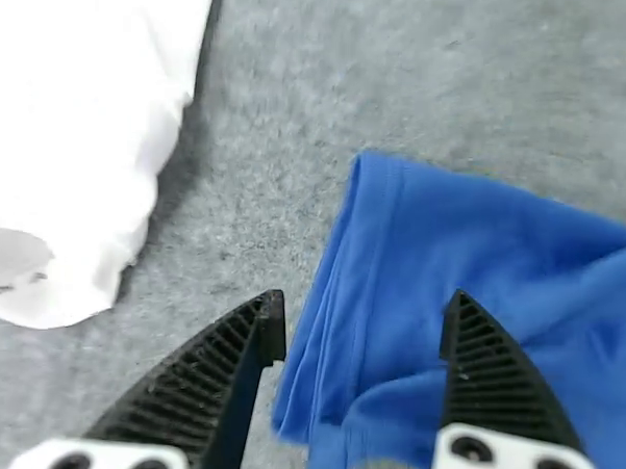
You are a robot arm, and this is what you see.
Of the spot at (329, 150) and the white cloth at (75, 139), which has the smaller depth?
white cloth at (75, 139)

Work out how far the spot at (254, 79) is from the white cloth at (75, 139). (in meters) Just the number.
0.071

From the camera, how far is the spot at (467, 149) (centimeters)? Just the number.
19.8

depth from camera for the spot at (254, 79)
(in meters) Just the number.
0.188

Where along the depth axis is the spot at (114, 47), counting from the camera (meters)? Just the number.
0.162

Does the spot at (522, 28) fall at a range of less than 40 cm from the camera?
Yes

